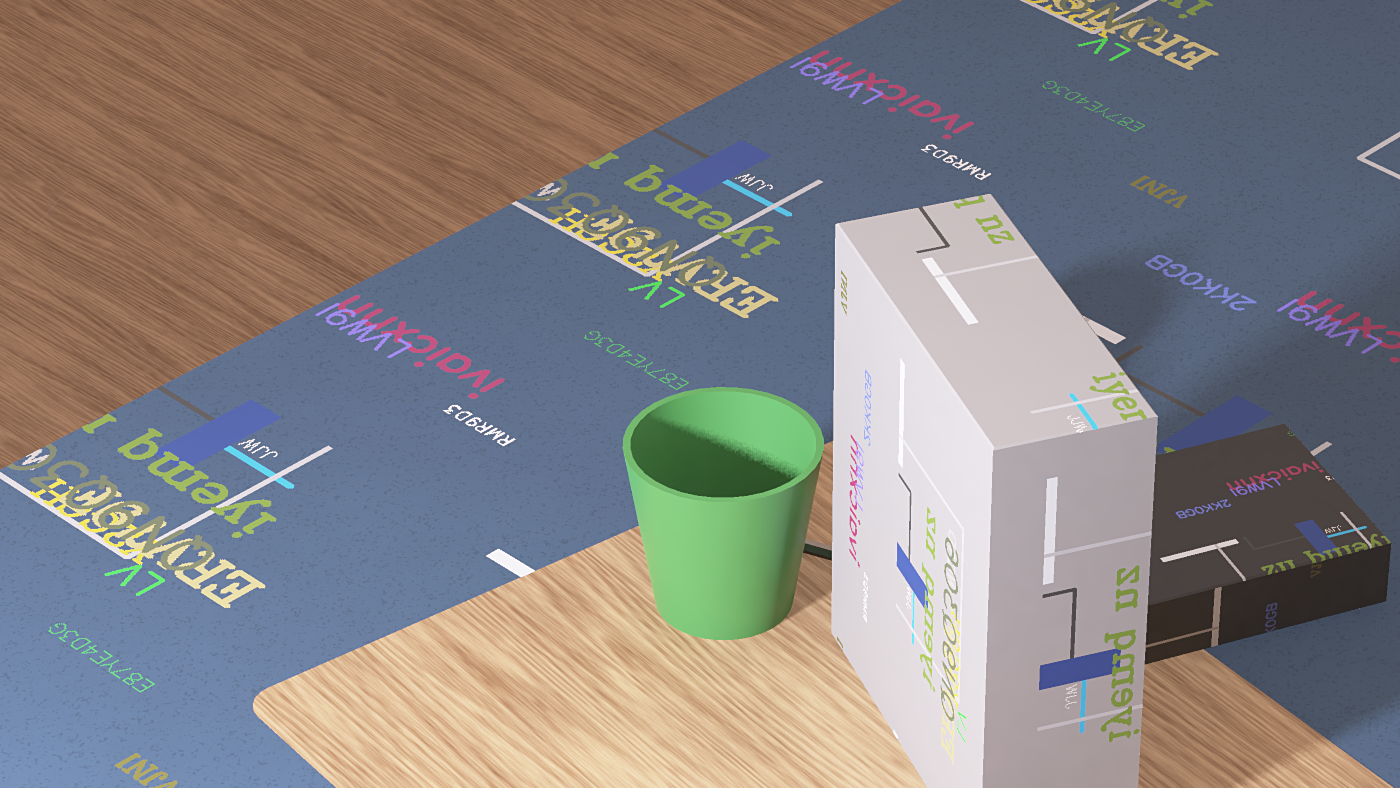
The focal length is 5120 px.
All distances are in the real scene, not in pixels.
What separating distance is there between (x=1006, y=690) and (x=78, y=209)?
1811 mm

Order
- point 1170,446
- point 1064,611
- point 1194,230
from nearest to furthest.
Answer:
point 1064,611
point 1170,446
point 1194,230

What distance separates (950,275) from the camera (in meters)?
1.904

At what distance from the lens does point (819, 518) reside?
6.923 ft

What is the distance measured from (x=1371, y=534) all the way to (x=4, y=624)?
54.9 centimetres

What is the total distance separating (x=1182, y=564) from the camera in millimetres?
2030

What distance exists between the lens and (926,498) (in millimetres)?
1894

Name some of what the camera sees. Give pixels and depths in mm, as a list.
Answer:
- box [987, 506]: 1829 mm

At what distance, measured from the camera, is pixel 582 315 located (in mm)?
2237

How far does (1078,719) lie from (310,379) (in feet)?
1.474

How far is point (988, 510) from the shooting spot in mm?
1829

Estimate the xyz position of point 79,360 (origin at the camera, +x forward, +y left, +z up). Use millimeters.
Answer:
(3429, 416, 22)

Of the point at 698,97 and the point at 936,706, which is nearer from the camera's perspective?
the point at 936,706

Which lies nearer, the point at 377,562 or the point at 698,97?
the point at 377,562

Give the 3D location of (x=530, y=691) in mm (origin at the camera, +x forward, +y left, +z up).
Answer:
(2015, 67, -117)

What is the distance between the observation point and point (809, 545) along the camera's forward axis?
2.086 m

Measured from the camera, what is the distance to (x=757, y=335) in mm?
2224

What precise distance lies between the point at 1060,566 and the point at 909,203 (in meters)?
0.485
